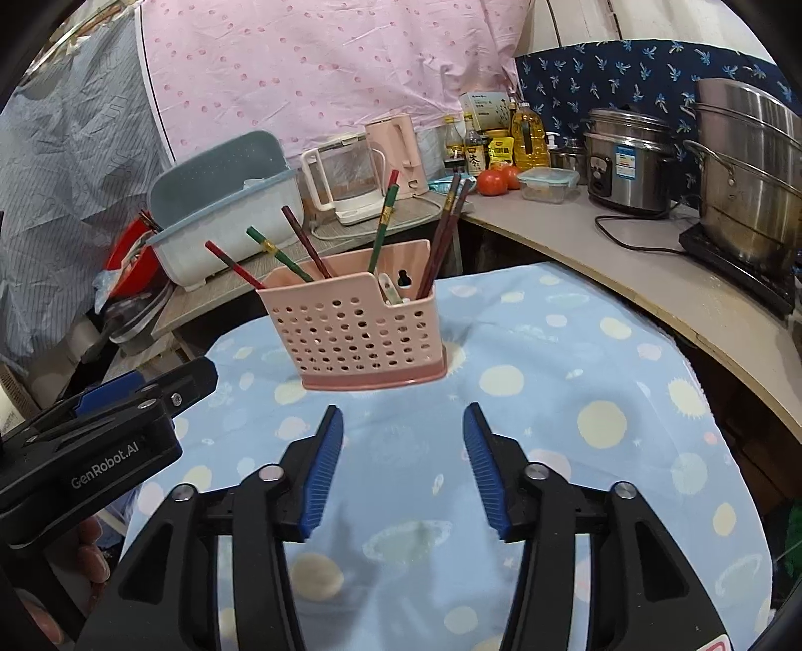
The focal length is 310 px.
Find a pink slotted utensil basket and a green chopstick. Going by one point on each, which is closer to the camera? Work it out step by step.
Pink slotted utensil basket: pixel (344, 340), depth ≈ 32.5 cm
Green chopstick: pixel (271, 249), depth ≈ 28.1 cm
Compare the depths: 28.1 < 32.5
Answer: green chopstick
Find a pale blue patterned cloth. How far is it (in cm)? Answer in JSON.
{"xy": [405, 566], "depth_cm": 19.5}
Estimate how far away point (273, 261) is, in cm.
63.6
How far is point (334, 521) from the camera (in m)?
0.236
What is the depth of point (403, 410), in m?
0.327
